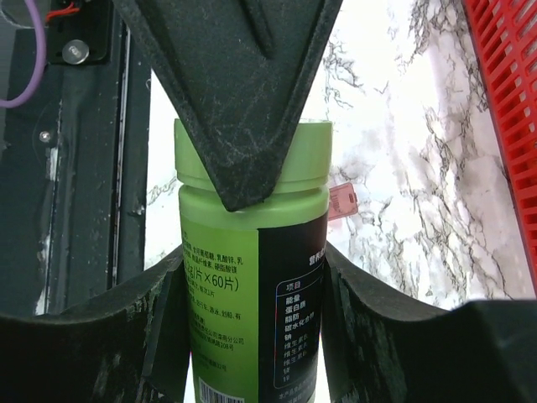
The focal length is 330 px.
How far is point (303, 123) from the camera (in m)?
0.084
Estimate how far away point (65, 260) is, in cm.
32.9
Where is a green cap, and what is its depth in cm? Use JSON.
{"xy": [306, 165], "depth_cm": 8.7}
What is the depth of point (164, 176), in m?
0.340
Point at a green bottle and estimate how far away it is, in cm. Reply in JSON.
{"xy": [254, 259], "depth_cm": 9.0}
